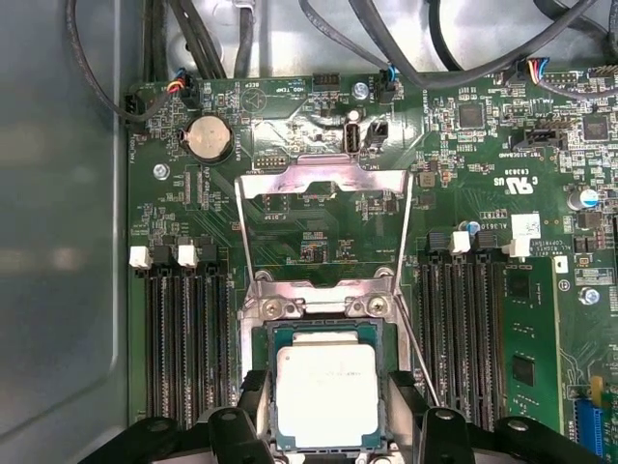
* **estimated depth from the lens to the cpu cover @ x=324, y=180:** 176 mm
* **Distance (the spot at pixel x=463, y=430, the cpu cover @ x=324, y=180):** 114 mm
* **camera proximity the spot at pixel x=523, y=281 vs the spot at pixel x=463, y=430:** The spot at pixel x=463, y=430
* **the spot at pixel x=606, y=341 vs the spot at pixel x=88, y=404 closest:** The spot at pixel x=88, y=404
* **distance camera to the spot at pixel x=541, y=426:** 102 mm
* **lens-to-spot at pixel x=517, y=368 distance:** 156 mm
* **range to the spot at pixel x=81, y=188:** 147 mm
